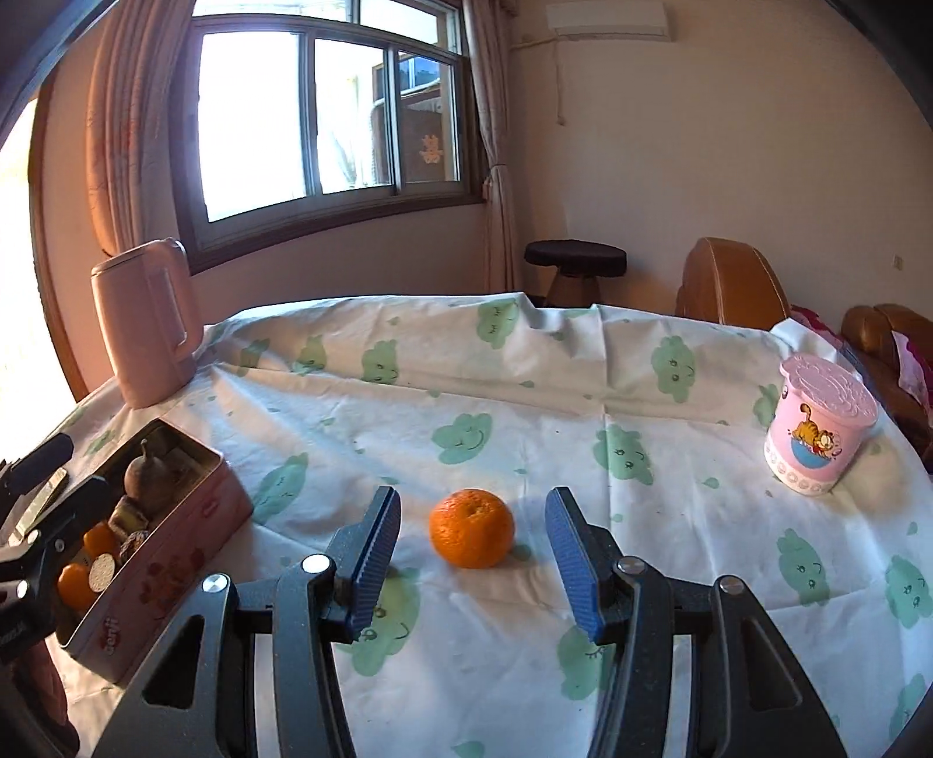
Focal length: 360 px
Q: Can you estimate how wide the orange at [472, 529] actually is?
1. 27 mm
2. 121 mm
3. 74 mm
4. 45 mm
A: 4. 45 mm
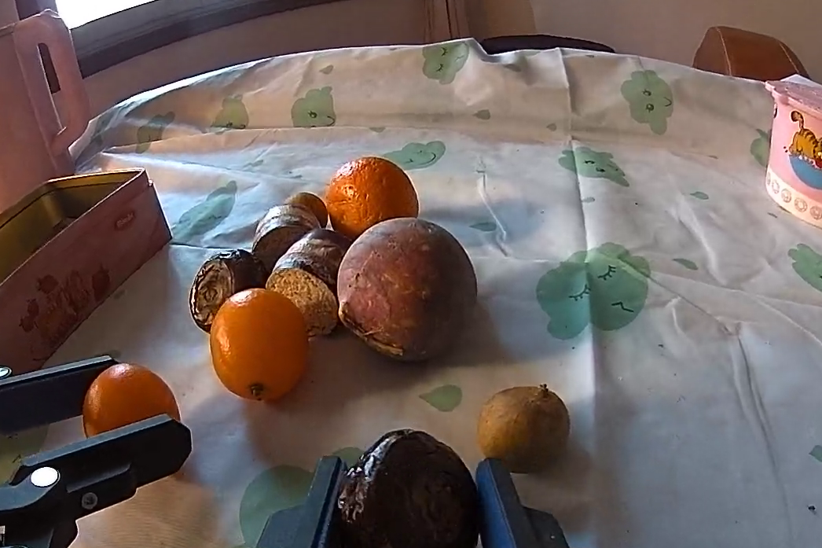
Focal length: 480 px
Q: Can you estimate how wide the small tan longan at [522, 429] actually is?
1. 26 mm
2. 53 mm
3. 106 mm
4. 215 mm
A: 1. 26 mm
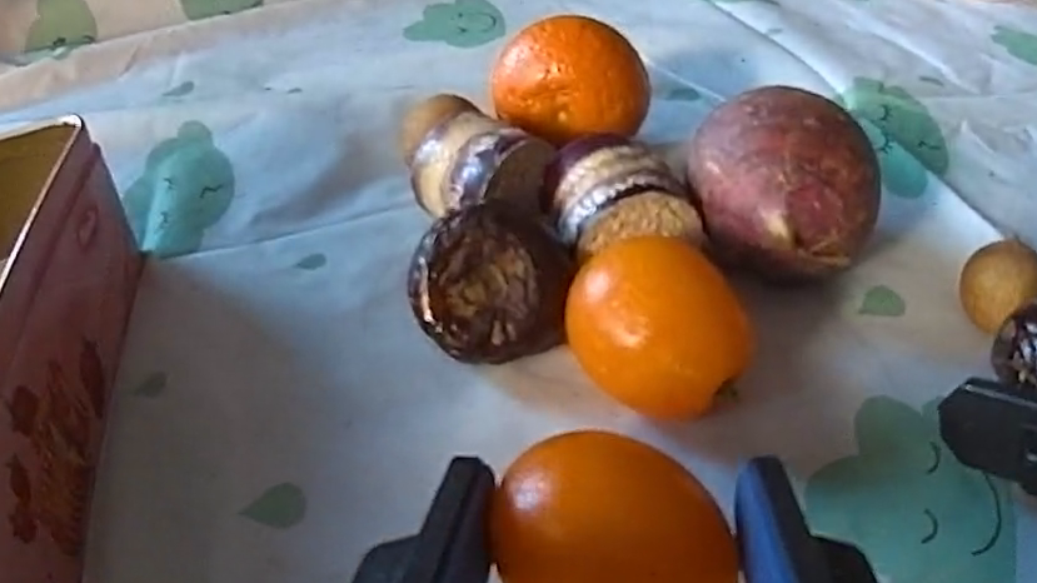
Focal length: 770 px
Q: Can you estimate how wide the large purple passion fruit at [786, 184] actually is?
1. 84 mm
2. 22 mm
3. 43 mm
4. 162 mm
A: 3. 43 mm
